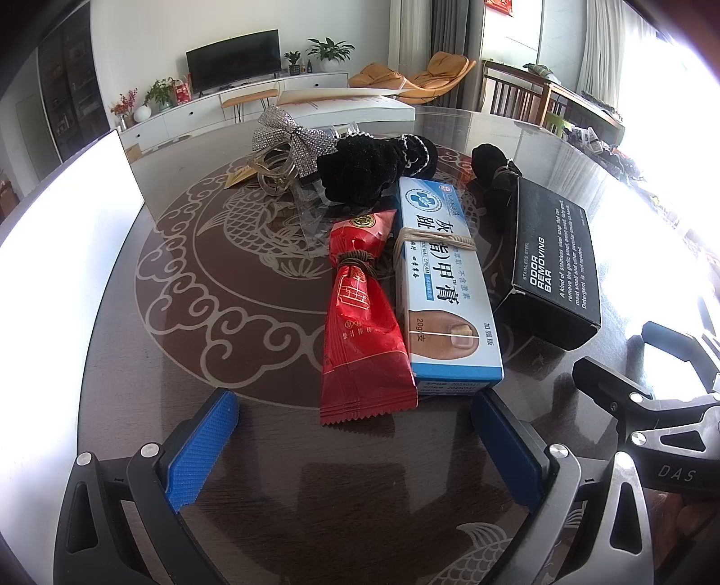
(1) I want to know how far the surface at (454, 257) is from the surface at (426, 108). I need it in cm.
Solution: 50.8
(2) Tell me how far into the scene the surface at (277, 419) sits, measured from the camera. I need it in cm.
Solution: 11.1
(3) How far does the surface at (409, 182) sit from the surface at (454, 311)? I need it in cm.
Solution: 10.3
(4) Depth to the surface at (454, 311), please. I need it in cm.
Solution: 11.4
